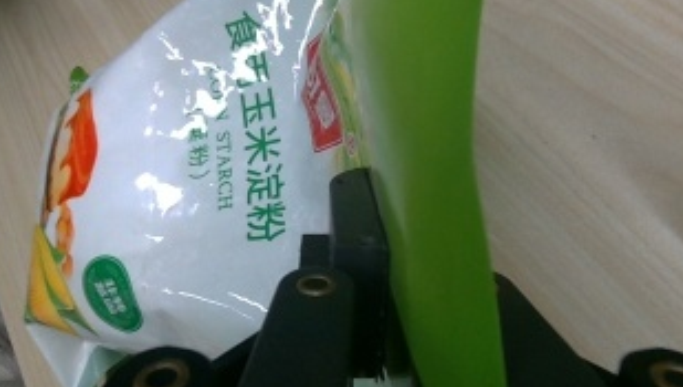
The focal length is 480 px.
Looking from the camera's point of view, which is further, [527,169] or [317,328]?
[527,169]

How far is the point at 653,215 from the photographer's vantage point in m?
0.163

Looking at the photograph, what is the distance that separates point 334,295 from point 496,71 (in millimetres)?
151

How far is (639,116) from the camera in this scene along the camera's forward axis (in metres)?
0.174

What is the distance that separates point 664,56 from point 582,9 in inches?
1.37

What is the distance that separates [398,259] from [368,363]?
22mm

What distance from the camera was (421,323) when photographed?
6.8cm

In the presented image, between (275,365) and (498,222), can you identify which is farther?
(498,222)

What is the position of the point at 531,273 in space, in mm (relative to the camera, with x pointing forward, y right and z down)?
(167, 65, 27)

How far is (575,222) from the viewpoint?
0.169m

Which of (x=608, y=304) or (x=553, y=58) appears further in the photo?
(x=553, y=58)

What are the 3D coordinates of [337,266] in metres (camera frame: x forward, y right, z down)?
(0.081, -0.001, 0.012)

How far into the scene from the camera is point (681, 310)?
15.3cm

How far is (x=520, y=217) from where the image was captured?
0.571 ft

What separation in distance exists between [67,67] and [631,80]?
0.900 ft

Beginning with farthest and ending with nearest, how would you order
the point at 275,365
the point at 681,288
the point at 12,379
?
the point at 12,379 → the point at 681,288 → the point at 275,365

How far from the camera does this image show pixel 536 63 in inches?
7.48

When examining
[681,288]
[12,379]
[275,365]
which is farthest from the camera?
[12,379]

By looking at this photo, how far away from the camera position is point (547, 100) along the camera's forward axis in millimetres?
184

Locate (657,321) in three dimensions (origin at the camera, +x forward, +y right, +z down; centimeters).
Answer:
(15.4, 9.9, 4.0)

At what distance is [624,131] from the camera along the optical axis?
17.4cm

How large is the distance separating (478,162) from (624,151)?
50 mm

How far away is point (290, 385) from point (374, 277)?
0.029m
